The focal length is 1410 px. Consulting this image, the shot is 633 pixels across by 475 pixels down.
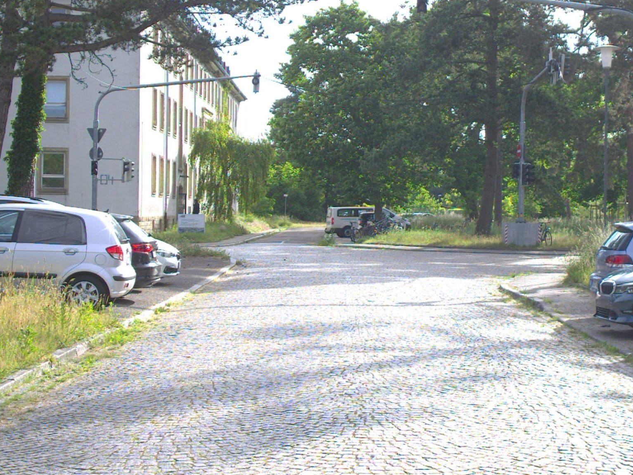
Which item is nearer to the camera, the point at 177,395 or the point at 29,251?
the point at 177,395

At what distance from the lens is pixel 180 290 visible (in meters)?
27.6

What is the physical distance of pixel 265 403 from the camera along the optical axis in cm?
1119

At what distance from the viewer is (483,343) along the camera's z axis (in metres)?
17.1

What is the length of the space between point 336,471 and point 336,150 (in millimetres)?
68982

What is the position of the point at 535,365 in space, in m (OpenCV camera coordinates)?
(2.26, 1.31, 14.56)

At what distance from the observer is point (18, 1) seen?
35837 mm

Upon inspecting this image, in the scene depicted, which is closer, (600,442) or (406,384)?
(600,442)

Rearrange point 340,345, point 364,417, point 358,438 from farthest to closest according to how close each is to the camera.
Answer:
point 340,345 → point 364,417 → point 358,438

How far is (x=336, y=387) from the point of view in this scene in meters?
12.3

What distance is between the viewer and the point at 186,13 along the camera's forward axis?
128 ft

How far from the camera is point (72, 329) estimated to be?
15.3 metres

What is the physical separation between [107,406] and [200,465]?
2.91m

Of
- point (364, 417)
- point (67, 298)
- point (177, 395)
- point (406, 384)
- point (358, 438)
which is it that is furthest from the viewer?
point (67, 298)

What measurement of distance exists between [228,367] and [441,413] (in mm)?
3557

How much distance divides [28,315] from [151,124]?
172 feet

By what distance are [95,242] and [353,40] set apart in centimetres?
5855

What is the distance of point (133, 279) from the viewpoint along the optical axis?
19.8 m

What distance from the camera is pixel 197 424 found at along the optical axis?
10193mm

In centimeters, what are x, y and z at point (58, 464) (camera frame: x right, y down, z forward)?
(-158, 138, 867)

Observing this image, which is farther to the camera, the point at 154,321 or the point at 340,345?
the point at 154,321

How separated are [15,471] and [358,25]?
70076 millimetres

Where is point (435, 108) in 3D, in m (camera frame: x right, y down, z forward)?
(5.29, -5.70, 63.03)
